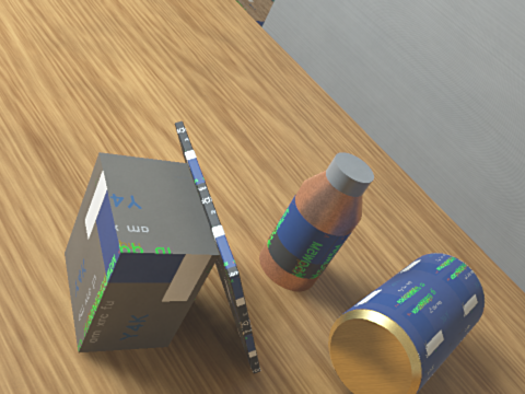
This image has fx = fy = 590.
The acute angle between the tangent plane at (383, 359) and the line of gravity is 0 deg.
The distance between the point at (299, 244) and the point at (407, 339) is 4.0 inches.
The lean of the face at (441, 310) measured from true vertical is 74 deg.
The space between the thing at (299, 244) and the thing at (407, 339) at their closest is 1.5 inches.
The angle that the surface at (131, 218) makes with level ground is 0 deg.
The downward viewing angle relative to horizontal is 35 deg.
